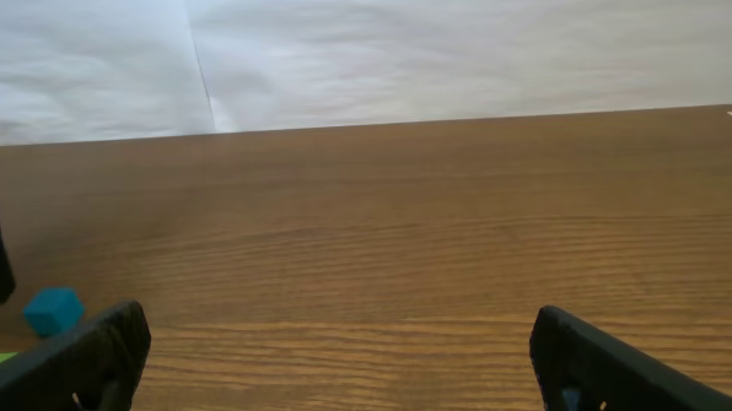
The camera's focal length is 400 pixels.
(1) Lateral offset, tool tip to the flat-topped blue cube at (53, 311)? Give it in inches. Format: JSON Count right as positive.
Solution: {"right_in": -9.1}
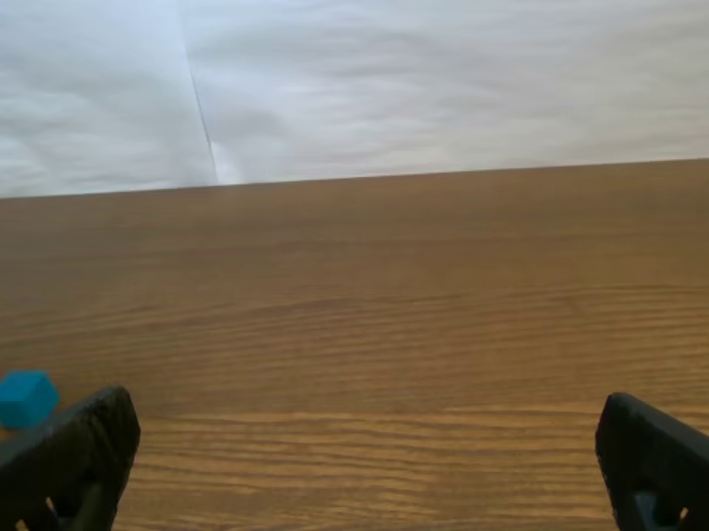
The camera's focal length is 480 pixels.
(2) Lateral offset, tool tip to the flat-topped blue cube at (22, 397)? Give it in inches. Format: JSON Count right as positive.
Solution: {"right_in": -9.1}
